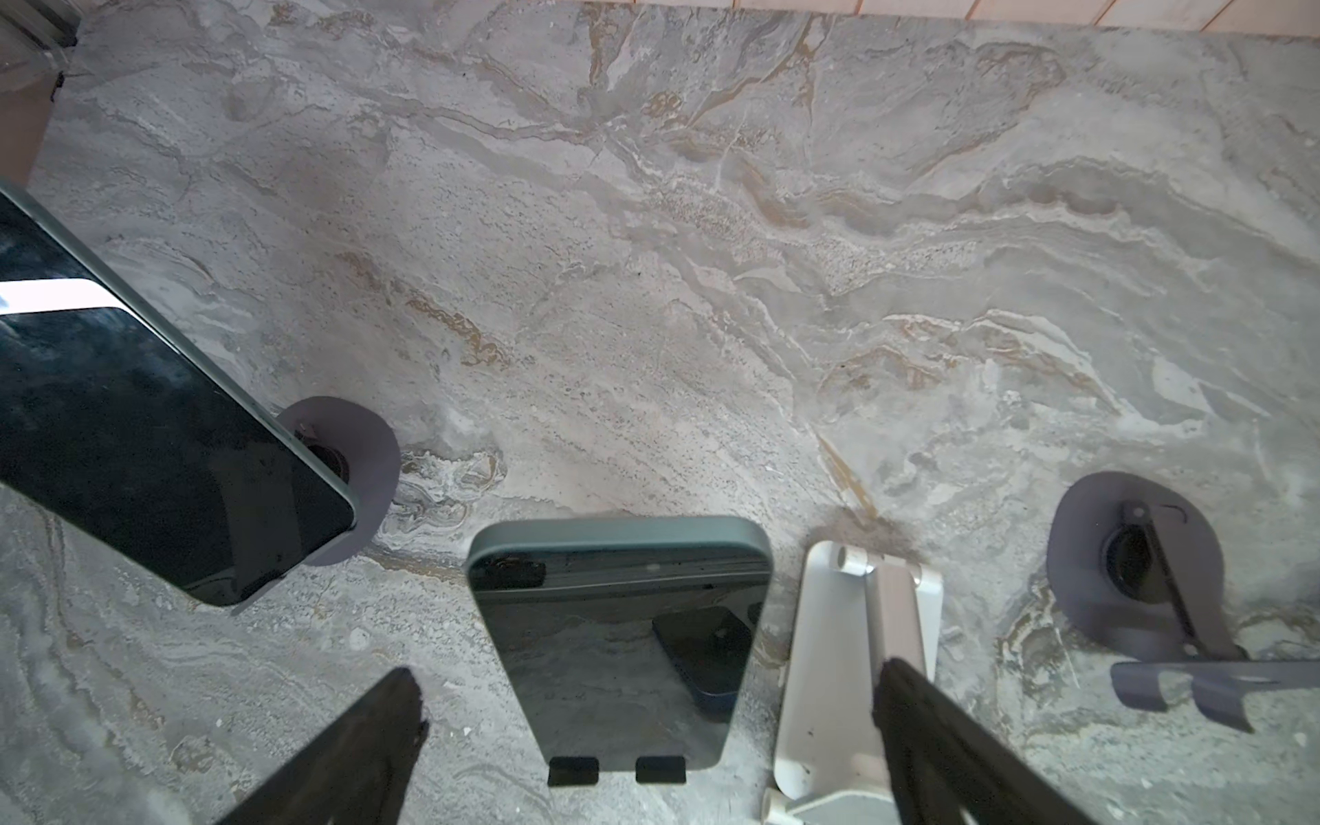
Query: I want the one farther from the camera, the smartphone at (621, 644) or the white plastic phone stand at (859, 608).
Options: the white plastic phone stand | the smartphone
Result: the white plastic phone stand
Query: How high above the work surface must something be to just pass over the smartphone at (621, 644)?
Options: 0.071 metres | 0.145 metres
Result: 0.145 metres
